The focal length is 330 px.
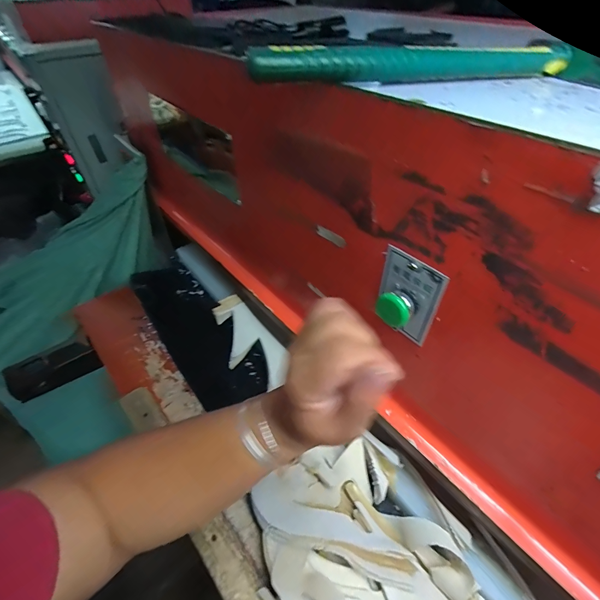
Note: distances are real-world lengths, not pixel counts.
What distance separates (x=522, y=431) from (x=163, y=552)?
117.2cm

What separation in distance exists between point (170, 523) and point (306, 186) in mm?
431

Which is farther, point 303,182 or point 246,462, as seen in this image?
point 303,182

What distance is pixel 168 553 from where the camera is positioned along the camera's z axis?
1.049 metres

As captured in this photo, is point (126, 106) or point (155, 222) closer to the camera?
point (155, 222)

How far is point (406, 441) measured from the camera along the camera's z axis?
1.302 ft

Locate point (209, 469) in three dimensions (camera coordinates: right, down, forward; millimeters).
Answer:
(-73, 136, 265)

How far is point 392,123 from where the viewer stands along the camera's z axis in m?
0.240

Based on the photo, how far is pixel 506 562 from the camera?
36.6 cm

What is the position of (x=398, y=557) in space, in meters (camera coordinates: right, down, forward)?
(0.109, 0.286, 0.367)

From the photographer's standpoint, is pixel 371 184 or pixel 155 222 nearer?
pixel 371 184

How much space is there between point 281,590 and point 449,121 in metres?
0.436

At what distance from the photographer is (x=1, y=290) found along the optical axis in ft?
2.482

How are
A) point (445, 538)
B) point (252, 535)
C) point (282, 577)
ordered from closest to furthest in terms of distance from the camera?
1. point (282, 577)
2. point (445, 538)
3. point (252, 535)

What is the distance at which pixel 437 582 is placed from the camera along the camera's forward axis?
367 mm

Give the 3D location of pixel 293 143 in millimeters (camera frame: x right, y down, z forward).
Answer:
(-9, -205, 433)

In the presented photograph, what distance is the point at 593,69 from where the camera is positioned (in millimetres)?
275

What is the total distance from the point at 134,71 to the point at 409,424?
3.291 feet

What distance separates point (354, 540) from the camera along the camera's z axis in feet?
1.195

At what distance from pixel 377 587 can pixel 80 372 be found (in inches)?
24.68

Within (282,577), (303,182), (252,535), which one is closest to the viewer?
(282,577)

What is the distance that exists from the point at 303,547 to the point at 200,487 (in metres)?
0.164

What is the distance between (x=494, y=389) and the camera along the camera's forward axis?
0.380 meters
